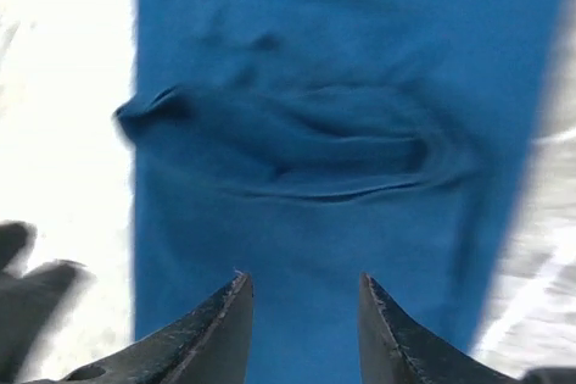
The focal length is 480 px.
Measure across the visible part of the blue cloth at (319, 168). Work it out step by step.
Actual span ≈ 21.9 cm
Edge pixels: (134, 144), (517, 194)
Span in pixels = sqrt((517 - 134)^2 + (194 - 144)^2) = 386 px
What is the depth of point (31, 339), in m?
0.177
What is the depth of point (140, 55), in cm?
27.7
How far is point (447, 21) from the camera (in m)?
0.217
